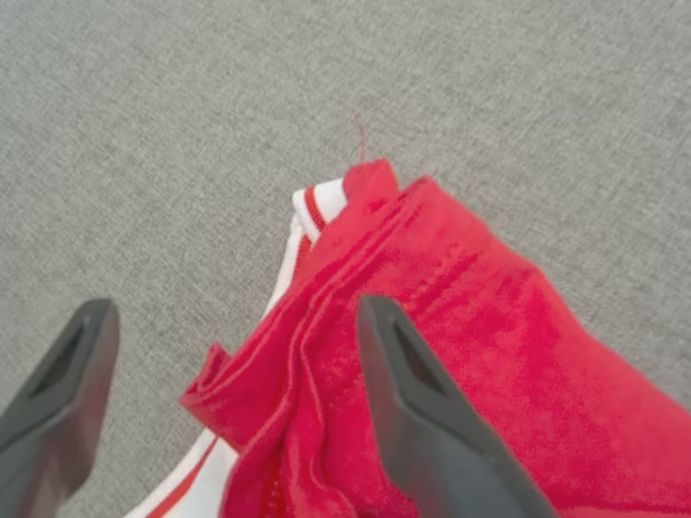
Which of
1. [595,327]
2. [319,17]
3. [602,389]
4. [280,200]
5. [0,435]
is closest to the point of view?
[0,435]

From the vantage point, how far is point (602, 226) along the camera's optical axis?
171 millimetres

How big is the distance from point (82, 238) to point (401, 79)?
0.119 meters

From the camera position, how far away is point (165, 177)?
7.92 inches

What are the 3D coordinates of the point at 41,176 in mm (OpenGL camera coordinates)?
(-115, 32, -214)

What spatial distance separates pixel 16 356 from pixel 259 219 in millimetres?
98

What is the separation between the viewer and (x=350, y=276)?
13.1cm

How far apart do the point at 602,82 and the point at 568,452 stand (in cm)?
11.0

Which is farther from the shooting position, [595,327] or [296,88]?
[296,88]

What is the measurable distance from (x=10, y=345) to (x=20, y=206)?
54mm

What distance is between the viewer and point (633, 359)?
15.8cm

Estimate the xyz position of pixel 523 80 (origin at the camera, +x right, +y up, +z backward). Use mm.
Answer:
(51, 52, -192)

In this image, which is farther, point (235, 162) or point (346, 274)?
point (235, 162)

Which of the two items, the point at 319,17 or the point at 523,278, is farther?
the point at 319,17

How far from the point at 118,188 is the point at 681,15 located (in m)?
0.179

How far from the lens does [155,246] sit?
0.193 metres

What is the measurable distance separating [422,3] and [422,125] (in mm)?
49

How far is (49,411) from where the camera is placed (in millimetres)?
72

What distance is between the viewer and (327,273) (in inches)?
5.20

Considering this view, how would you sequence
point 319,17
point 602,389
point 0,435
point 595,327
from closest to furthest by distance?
point 0,435
point 602,389
point 595,327
point 319,17

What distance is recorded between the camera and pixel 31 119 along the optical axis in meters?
0.225

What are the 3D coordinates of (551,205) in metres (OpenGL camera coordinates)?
(0.053, 0.014, -0.175)

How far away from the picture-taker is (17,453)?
0.217 ft
